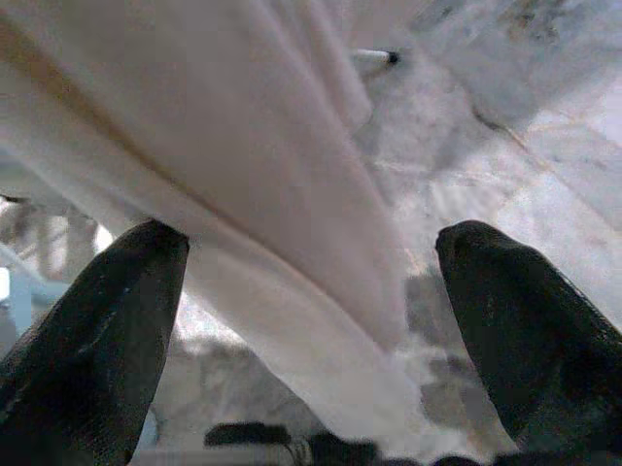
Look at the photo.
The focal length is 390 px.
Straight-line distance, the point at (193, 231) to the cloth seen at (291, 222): 2.5 cm.
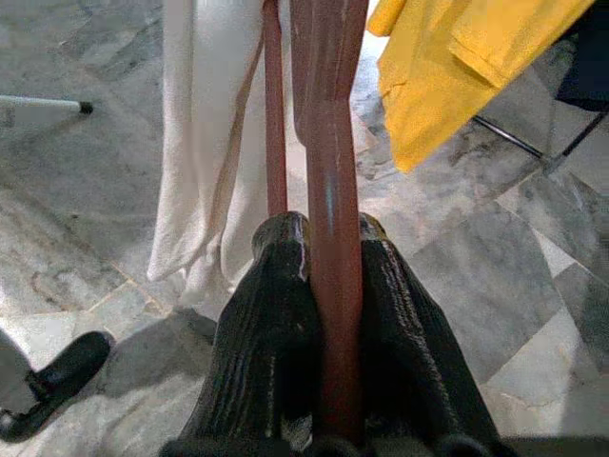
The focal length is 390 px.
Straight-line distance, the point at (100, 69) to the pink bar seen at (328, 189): 112.1 cm.
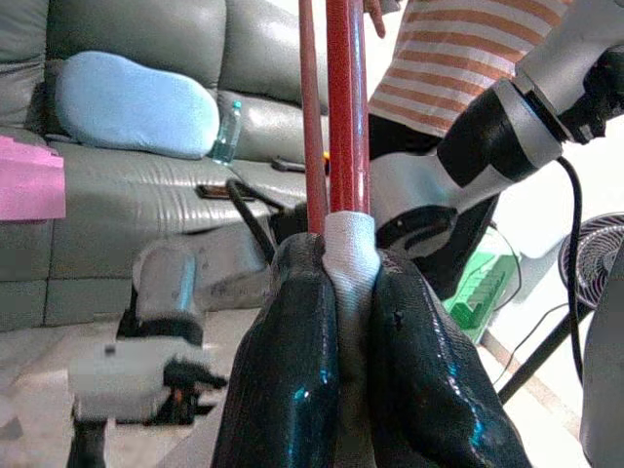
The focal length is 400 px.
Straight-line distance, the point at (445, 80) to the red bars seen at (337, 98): 90.1 cm.
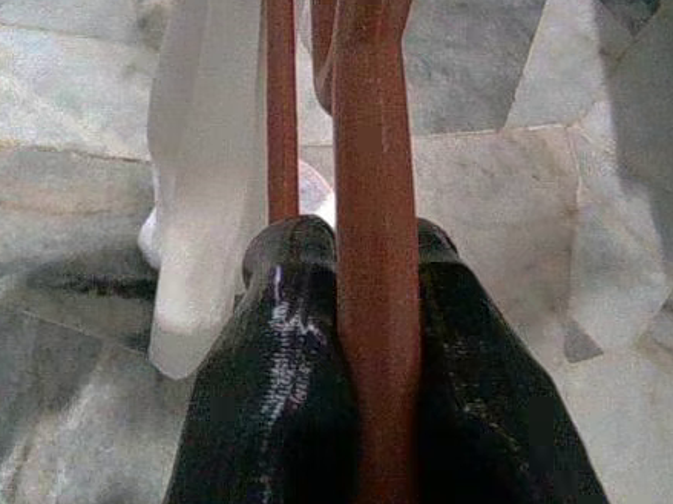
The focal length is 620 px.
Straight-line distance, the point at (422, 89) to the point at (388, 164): 80.7 cm.
